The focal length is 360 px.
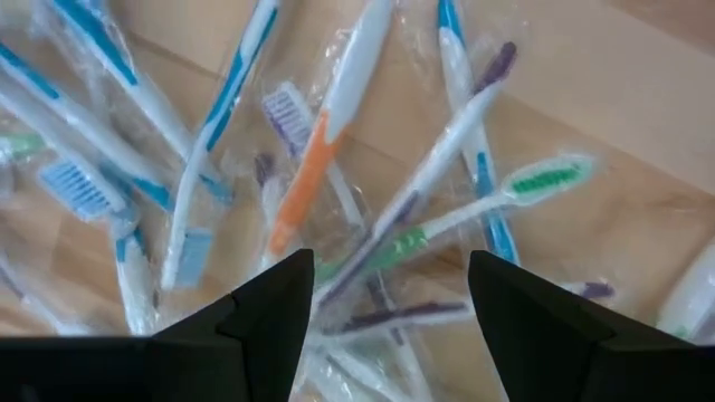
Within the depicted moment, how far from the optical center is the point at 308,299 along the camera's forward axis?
0.100 meters

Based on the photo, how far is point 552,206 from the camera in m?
0.153

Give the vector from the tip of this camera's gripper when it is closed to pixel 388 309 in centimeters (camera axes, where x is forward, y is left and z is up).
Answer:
(5.7, -0.3, -3.0)

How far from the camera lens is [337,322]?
167 millimetres

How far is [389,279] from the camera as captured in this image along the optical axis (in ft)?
0.553

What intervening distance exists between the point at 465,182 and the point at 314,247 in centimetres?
7.3

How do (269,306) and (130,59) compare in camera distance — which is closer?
(269,306)

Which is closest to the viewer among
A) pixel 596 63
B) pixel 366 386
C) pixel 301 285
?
pixel 301 285

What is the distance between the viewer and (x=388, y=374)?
6.76 inches

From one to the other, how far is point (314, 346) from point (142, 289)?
0.090 m

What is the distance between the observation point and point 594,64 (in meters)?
0.138

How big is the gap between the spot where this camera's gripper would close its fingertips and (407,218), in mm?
50

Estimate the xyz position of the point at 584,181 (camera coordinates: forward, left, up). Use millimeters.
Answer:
(148, -93, 9)

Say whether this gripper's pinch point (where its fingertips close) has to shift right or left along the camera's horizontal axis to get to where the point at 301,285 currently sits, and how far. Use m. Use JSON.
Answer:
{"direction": "left", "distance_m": 0.025}

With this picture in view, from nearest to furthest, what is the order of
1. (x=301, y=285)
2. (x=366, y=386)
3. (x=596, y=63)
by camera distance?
(x=301, y=285) → (x=596, y=63) → (x=366, y=386)

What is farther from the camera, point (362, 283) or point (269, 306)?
point (362, 283)

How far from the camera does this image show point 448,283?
0.166 m

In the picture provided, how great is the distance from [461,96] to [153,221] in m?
0.151

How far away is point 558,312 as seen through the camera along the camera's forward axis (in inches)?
2.67

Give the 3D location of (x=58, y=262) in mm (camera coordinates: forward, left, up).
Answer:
(187, 155, -31)

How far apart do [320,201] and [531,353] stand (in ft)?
0.350

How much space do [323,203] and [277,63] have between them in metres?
0.062

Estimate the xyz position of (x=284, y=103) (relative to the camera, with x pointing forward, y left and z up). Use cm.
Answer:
(14.6, 2.9, 4.0)

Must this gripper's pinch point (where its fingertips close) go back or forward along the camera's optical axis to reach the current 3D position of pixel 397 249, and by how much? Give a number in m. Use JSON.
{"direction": "forward", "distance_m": 0.045}

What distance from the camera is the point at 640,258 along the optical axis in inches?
6.05

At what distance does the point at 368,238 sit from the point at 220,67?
0.316ft
